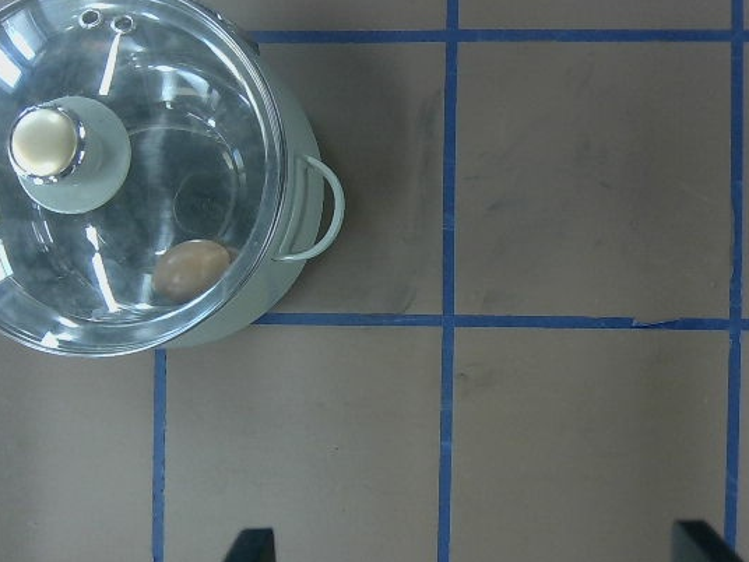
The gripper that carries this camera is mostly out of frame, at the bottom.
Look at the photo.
To aim at the egg at (x=194, y=264), must I shift up or down in what my camera sees?
Answer:
up
How far to the left or right of where the gripper is pointing is the egg at (x=194, y=264) (metres)?
Answer:
0.175 meters left
how far is the egg at (x=194, y=264) in front of gripper along the direction its pointing
Report lengths in metres.
Answer:
0.313 meters
